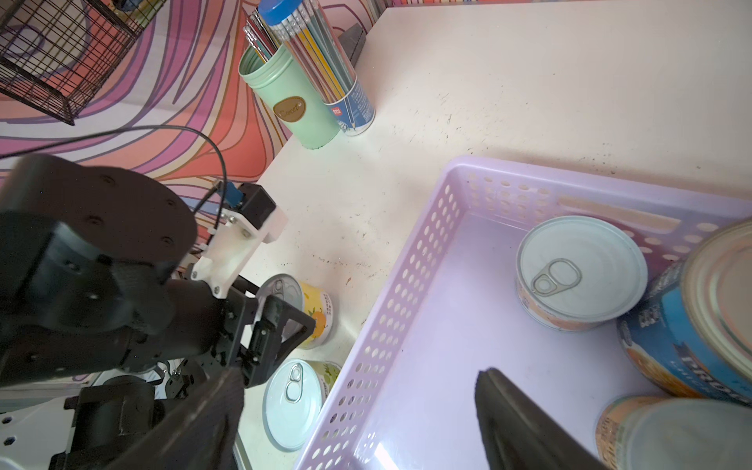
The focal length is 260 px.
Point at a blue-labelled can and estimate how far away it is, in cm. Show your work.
Pixel: (353, 111)
Endpoints: (344, 96), (366, 129)
Span in pixels = sqrt((366 - 344)^2 + (129 - 96)^2) = 40 px
Physical span ≈ 6.3 cm
Distance = focal length * physical span / span in pixels = 260 * 6.3 / 40 = 41.0 cm
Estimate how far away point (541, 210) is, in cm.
23.9
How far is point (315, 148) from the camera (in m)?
0.507
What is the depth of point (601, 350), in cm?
21.6
